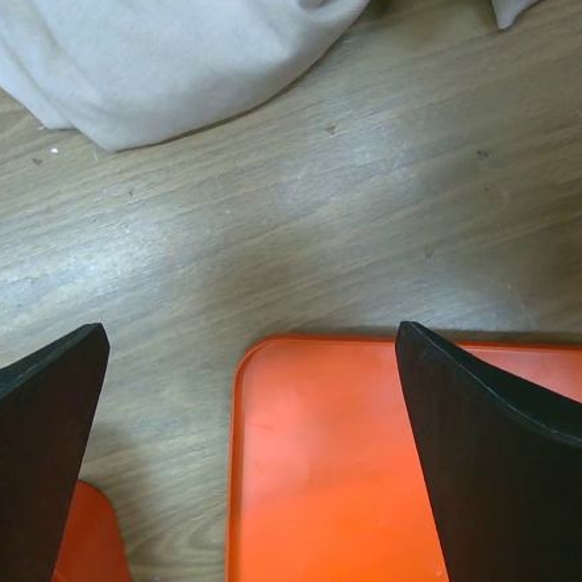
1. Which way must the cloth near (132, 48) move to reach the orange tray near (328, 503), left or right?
right
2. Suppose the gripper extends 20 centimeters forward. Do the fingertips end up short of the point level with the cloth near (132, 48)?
no
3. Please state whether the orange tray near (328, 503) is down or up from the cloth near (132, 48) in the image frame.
down
